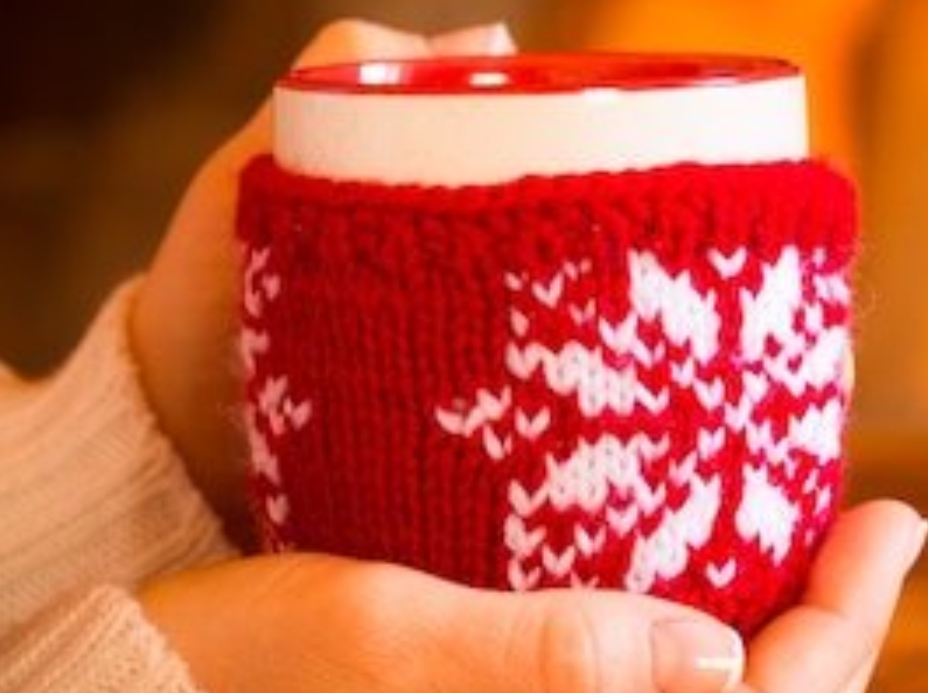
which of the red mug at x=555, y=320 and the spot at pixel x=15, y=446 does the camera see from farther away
spot at pixel x=15, y=446
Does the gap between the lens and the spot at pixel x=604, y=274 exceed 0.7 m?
No
